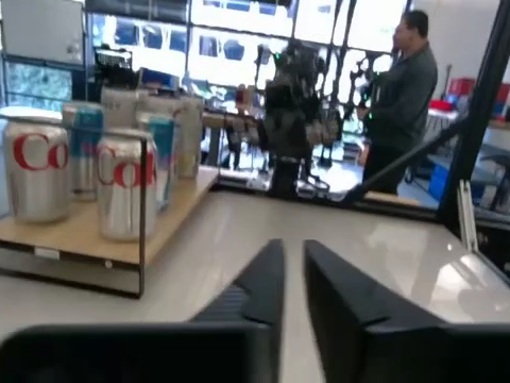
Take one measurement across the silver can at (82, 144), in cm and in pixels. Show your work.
Actual span: about 13.6 cm
Edge pixels: (82, 102), (82, 200)
Span in the image = 200 - 102 = 98 px
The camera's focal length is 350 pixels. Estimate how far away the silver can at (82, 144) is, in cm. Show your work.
Depth = focal length * actual span / span in the image = 350 * 13.6 / 98 = 48.6 cm
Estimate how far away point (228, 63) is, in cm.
371.7
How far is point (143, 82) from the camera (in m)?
3.65
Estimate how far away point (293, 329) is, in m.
0.38
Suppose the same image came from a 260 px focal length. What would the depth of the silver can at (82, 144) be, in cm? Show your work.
Depth = focal length * actual span / span in the image = 260 * 13.6 / 98 = 36.1 cm
